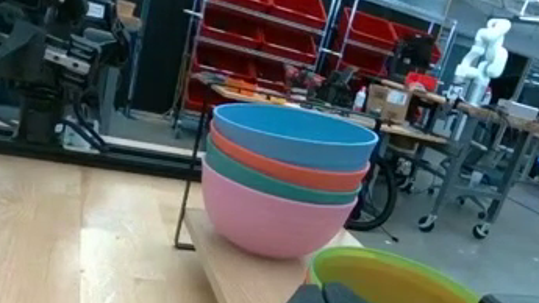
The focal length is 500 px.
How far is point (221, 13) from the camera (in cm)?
449.6
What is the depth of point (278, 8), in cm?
450.3
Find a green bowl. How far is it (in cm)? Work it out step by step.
Position in the image: (225, 166)
Opposite edges: (206, 154), (346, 203)
Size in the image = √((346 − 206)² + (203 − 154)²) = 148 px
Physical size ≈ 12.6 cm
Depth = focal length × physical size ÷ size in the image = 500 × 12.6 ÷ 148 = 42.6 cm
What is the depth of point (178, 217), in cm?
56.9
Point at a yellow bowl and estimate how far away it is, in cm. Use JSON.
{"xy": [406, 289], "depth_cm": 35.3}
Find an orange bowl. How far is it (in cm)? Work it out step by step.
Position in the image: (336, 181)
Opposite edges: (216, 146), (360, 181)
Size in the image = √((360 − 216)² + (181 − 146)²) = 148 px
Physical size ≈ 12.4 cm
Depth = focal length × physical size ÷ size in the image = 500 × 12.4 ÷ 148 = 41.9 cm
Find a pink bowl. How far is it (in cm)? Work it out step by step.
Position in the image: (281, 228)
Opposite edges: (205, 201), (333, 235)
Size in the image = √((333 − 205)² + (235 − 201)²) = 132 px
Physical size ≈ 11.7 cm
Depth = focal length × physical size ÷ size in the image = 500 × 11.7 ÷ 132 = 44.3 cm
